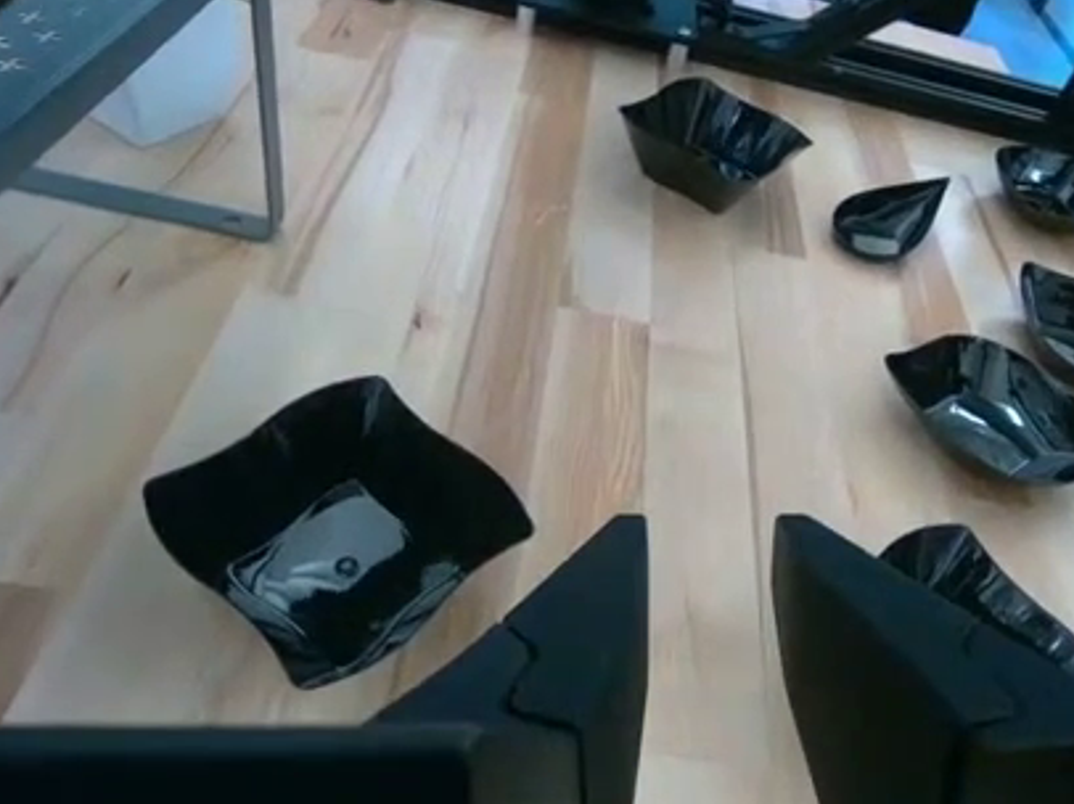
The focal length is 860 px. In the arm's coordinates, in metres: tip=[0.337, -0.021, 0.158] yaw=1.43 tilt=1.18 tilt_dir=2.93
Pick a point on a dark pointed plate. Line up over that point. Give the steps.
Dark pointed plate: pixel (1011, 424)
Spot straight below the gripper: below the picture
Gap right in the picture ≈ 0.180 m
Gap up in the picture ≈ 0.202 m
Picture right, in the arm's axes = (cos(yaw), sin(yaw)) = (cos(1.43), sin(1.43)) = (0.140, 0.990)
Picture up, in the arm's axes = (-sin(yaw), cos(yaw)) = (-0.990, 0.140)
Move = gap right × picture right + gap up × picture up = 0.180 × (0.140, 0.990) + 0.202 × (-0.990, 0.140) = (-0.175, 0.206) m
New position = tip + move = (0.337, -0.021) + (-0.175, 0.206) = (0.162, 0.185) m
Distance to move = √((-0.175)² + 0.206²) = 0.270 m
Lined up already (within 0.02 m)? 0.270 ≥ 0.02, so no
